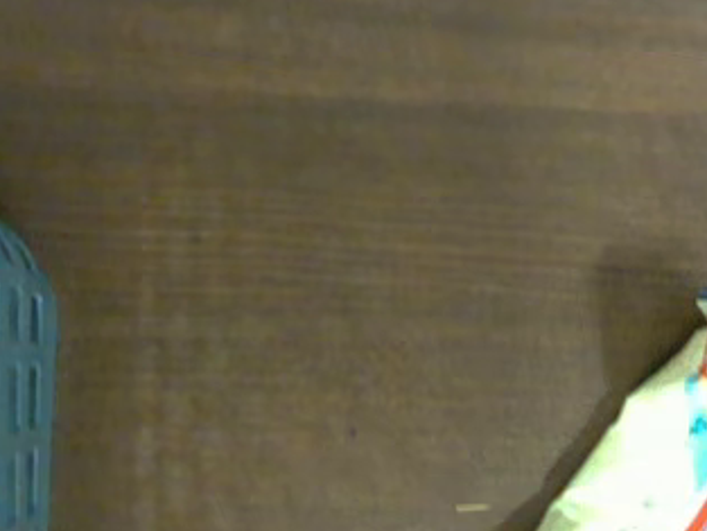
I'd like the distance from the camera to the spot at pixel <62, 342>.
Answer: Approximately 390 millimetres.
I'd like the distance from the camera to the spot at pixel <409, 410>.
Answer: Approximately 373 millimetres.
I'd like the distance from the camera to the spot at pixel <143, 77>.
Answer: Approximately 410 millimetres.
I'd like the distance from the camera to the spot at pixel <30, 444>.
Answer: Approximately 353 millimetres.
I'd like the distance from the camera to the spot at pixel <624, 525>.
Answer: Approximately 331 millimetres.
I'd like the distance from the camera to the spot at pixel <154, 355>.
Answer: Approximately 386 millimetres.
